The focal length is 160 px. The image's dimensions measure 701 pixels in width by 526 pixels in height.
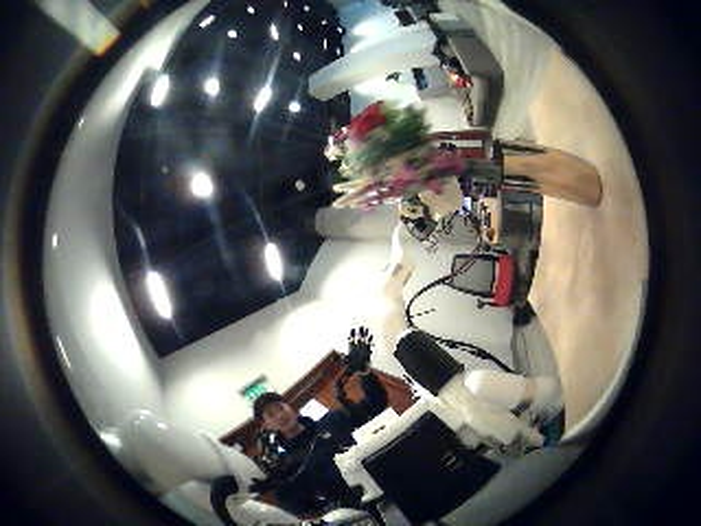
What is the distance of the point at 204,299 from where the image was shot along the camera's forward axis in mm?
2316

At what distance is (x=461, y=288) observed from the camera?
157.7 centimetres

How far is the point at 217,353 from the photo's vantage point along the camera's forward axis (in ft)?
6.95

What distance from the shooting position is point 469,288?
1.50 meters

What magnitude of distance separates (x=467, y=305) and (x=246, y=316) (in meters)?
3.87

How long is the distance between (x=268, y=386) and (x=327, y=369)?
849 mm

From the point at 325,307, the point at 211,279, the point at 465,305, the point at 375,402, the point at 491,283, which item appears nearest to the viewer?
the point at 375,402

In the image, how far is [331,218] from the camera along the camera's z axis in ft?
11.00

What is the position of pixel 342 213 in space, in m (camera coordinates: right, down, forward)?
(-0.033, -0.869, 3.134)

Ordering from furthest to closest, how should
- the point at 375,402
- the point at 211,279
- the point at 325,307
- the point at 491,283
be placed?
the point at 325,307 > the point at 211,279 > the point at 491,283 > the point at 375,402

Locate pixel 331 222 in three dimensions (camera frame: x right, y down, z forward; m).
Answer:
(-0.262, -0.753, 3.386)

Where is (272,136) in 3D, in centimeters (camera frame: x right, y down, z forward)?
(-137.7, -233.9, 257.4)

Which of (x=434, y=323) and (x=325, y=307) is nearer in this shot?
(x=434, y=323)

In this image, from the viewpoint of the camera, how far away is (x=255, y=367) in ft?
6.54

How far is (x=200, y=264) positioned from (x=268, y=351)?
1.81 metres

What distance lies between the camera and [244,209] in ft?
8.58

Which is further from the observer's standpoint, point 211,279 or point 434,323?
point 211,279

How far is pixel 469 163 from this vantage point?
212mm

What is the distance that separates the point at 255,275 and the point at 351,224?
7.066 feet

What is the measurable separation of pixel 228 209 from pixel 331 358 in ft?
9.49

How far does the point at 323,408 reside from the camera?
1.55 metres

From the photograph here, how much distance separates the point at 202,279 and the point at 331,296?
92.70 inches

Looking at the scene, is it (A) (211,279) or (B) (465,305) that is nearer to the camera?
(B) (465,305)
